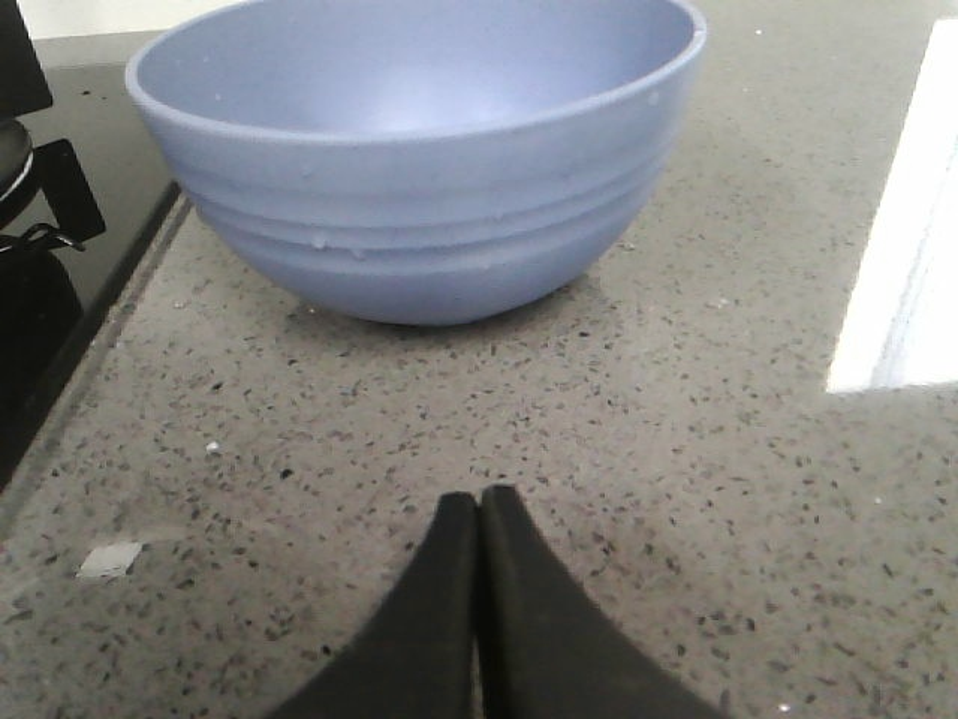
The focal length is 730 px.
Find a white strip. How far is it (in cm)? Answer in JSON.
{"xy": [906, 241], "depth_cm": 24.7}
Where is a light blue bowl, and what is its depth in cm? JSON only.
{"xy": [421, 150], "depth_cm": 14.3}
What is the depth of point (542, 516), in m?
0.162
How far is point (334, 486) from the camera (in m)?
0.171
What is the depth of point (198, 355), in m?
0.213
